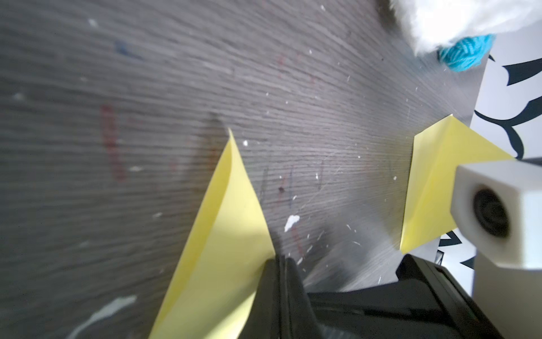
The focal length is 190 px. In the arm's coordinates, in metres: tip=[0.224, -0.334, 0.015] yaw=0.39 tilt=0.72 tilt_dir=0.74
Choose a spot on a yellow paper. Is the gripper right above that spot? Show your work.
Yellow paper: pixel (222, 234)
Spot straight below the gripper: (271, 269)
Gap right in the image ~ -0.026 m
Gap up in the image ~ 0.031 m
Image right, in the arm's axes = (cos(yaw), sin(yaw)) = (cos(0.39), sin(0.39)) = (0.925, 0.380)
Image up, in the arm's axes = (-sin(yaw), cos(yaw)) = (-0.380, 0.925)
Move = gap right * image right + gap up * image up = -0.026 * (0.925, 0.380) + 0.031 * (-0.380, 0.925) = (-0.036, 0.019) m
Goal = tip + move = (0.224, -0.334) + (-0.036, 0.019) = (0.188, -0.315) m
Distance to move = sqrt((-0.036)**2 + 0.019**2) = 0.041 m
Lined up (within 0.02 m)? 0.041 >= 0.02, so no
